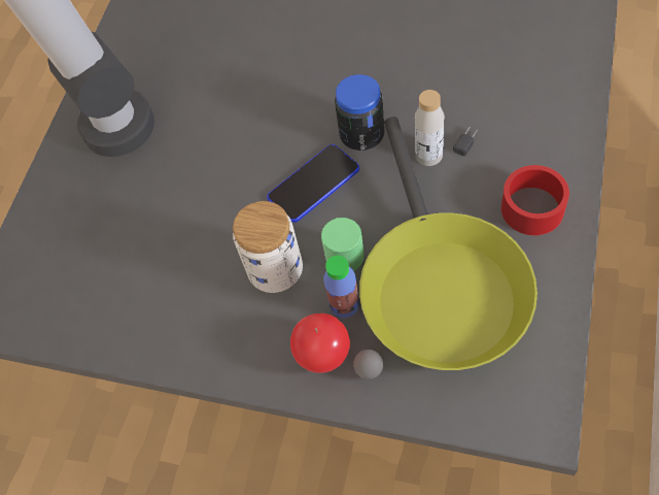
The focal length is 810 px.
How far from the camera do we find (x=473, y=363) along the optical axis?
106.2 centimetres

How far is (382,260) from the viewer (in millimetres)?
1160

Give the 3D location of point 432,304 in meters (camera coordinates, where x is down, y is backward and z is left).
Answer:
(0.081, -1.141, -0.146)

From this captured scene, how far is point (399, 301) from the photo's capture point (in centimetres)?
114.8

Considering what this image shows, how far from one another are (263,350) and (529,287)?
0.379m

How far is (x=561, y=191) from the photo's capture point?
117.2 centimetres

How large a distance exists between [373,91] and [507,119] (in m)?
0.234

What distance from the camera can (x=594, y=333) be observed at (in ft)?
6.049

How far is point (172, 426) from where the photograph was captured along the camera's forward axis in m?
1.832

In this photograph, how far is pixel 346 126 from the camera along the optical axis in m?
1.238

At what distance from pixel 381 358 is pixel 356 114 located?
0.371 metres

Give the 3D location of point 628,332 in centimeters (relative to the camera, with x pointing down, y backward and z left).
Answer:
(19.2, -183.7, -67.6)

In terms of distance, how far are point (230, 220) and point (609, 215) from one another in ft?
3.675

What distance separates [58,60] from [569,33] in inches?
32.64

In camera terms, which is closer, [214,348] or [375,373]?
[375,373]

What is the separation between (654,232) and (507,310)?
3.261ft

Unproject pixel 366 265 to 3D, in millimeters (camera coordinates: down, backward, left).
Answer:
(25, -1135, -51)

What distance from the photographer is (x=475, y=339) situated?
1.109 meters

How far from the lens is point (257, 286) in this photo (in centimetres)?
116.8
